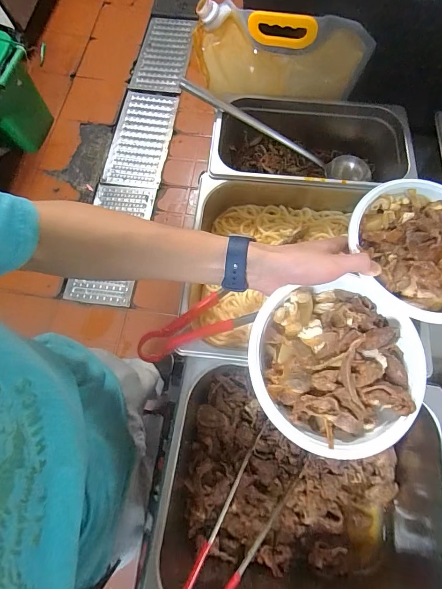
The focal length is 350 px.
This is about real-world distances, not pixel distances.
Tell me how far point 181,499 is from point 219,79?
0.650 metres

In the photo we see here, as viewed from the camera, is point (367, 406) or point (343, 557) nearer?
point (367, 406)

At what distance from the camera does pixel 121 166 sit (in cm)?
176.8

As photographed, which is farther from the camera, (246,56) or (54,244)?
(246,56)

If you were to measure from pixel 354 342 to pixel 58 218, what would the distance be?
0.320 m

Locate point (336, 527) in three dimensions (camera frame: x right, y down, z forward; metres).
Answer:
(0.163, 0.303, 0.528)

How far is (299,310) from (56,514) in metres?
0.291

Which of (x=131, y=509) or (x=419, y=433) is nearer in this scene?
(x=419, y=433)

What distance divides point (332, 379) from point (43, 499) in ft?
0.908

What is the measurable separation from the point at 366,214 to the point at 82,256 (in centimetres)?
32.5

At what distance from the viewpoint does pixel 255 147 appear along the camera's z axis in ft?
2.076

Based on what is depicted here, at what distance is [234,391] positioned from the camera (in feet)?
1.788

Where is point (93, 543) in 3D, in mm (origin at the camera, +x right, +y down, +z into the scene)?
(-130, 252, 435)

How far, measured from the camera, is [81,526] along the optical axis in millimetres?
408

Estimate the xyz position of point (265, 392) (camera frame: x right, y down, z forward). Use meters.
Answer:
(0.046, 0.088, 0.357)

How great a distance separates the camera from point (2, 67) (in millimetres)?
1307

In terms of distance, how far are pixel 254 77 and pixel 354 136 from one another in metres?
0.213

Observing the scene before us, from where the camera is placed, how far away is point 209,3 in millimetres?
439

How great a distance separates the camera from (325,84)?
1.643ft

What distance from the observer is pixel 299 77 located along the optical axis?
0.503 meters

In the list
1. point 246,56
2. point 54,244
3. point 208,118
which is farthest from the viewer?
point 208,118

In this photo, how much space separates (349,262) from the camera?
1.129 ft

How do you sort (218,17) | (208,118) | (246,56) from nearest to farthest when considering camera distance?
(218,17) → (246,56) → (208,118)
